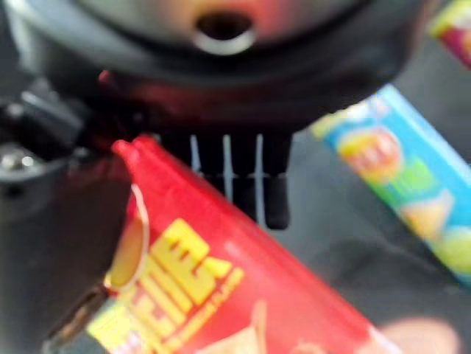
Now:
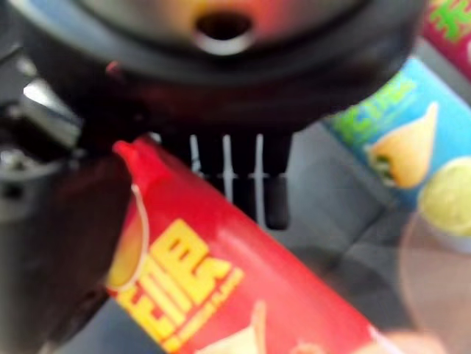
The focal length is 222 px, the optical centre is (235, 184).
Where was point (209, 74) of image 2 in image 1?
on the gripper
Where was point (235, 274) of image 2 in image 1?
moved
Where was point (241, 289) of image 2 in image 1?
moved
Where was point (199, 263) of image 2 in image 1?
moved
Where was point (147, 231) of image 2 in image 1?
moved
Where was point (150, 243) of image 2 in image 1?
moved
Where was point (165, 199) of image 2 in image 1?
moved
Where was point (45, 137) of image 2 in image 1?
on the gripper
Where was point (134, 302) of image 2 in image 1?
moved
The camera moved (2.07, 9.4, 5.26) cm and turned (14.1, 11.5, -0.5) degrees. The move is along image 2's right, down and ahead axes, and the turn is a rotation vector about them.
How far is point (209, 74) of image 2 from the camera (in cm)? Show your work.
In image 1: it moves with the camera, so can't triangulate
Depth by eye ≈ 4.8 cm
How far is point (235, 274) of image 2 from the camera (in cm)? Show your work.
In image 1: it moved, so can't triangulate
Depth by eye ≈ 8.5 cm
